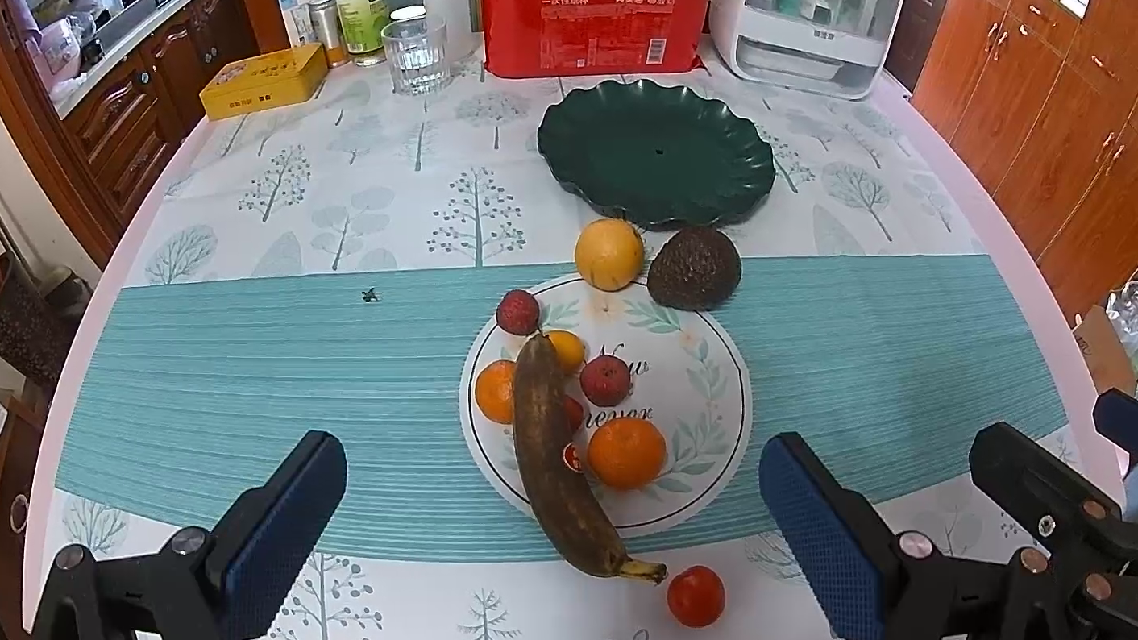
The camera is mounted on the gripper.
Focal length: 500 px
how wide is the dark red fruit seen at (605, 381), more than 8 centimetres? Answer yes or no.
no
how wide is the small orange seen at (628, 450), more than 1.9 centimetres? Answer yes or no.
yes
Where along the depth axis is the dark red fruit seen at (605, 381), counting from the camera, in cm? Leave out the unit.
31.1
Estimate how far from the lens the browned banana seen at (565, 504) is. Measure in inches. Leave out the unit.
10.0
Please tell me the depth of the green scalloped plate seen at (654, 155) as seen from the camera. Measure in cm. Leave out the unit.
48.4
